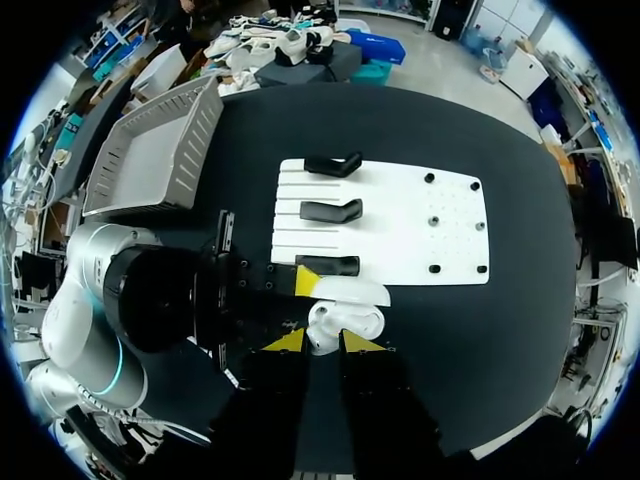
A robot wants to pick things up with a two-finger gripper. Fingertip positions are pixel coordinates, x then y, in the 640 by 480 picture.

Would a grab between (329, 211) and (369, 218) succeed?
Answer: No

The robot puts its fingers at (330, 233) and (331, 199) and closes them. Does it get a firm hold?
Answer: Yes

